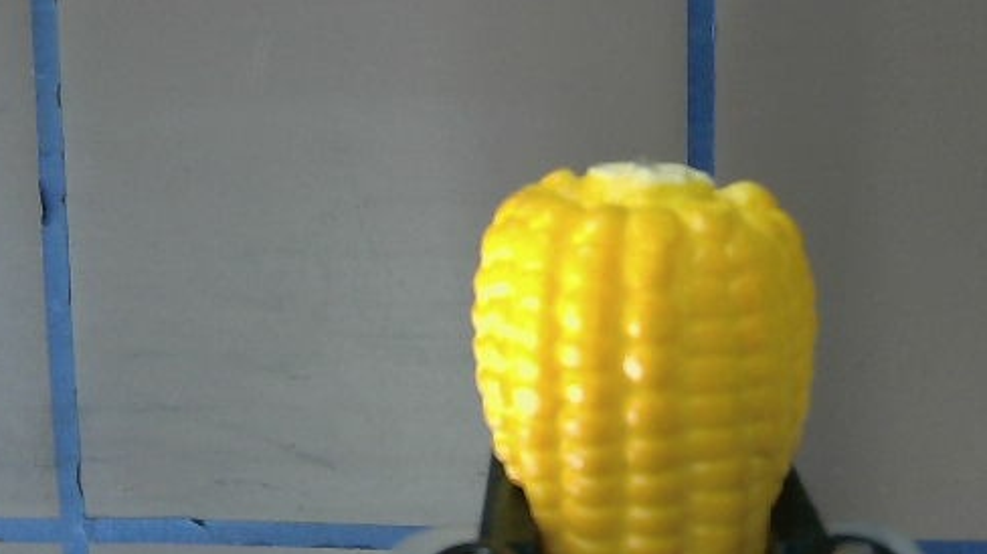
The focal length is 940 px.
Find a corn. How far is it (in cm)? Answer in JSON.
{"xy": [646, 296], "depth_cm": 11.5}
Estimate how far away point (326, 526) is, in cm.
35.6
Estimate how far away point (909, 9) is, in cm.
32.5
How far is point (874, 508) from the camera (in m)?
0.342
